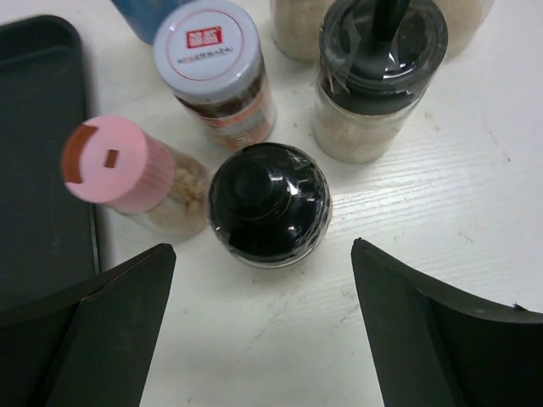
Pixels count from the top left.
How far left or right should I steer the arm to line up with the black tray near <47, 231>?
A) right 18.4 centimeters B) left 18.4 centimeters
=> B
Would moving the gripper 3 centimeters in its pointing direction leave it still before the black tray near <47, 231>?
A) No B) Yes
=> B
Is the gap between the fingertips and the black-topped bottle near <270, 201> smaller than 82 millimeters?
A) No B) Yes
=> B
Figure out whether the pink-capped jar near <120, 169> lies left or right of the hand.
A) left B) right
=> A
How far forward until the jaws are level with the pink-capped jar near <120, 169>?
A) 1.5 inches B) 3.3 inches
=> A
